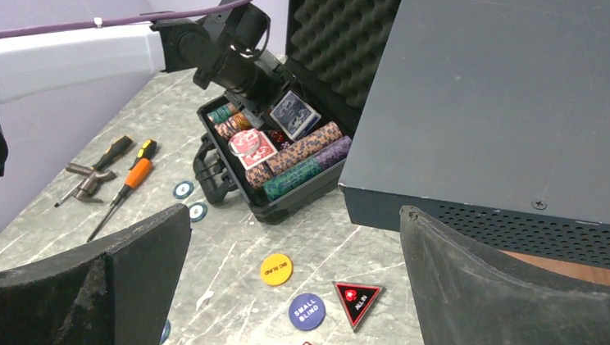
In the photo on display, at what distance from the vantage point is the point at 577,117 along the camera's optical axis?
191 mm

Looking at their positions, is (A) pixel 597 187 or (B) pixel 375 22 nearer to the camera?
(A) pixel 597 187

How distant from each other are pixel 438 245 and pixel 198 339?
471mm

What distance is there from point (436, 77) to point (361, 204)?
0.337 feet

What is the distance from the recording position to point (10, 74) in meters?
0.347

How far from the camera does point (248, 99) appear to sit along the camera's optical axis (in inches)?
22.77

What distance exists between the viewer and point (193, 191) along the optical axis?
65.9 cm

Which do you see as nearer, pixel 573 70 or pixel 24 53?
pixel 573 70

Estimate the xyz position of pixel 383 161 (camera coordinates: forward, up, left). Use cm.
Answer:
(20.6, 0.6, -4.5)

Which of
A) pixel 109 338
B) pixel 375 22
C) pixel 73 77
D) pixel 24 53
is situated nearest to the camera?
pixel 109 338

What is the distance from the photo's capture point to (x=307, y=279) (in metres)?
0.501

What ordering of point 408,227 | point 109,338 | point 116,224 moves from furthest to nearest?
point 116,224 > point 408,227 > point 109,338

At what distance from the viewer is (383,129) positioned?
22.0cm

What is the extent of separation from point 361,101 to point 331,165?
0.120m

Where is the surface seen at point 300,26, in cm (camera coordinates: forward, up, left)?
(70.6, 29.2, 0.9)

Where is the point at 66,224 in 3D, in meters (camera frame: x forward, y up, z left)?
(0.682, -0.101, 0.459)

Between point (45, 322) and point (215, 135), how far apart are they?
0.636 m

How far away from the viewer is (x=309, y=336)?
45.4 cm

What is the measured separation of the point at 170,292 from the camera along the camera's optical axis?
128mm

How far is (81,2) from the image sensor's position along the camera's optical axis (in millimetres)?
789

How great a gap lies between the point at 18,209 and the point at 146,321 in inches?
33.63

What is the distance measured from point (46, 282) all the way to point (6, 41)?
0.396m

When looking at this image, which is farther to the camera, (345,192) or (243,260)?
(243,260)
